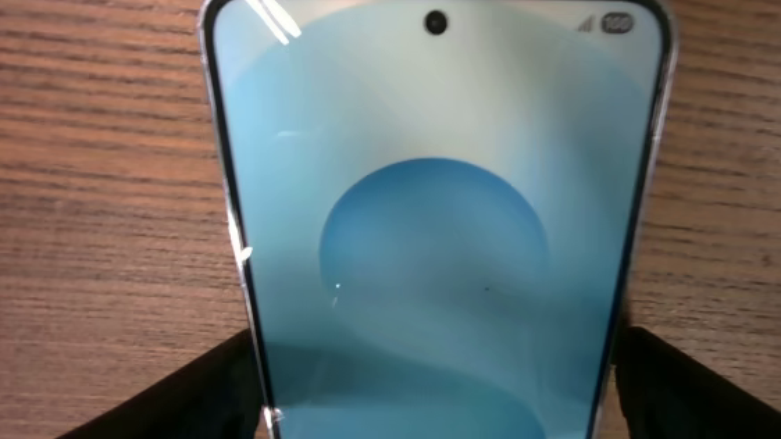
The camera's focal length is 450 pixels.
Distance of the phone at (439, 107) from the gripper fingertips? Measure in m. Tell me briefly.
The phone at (439, 107) sits 0.052 m from the gripper's fingertips.

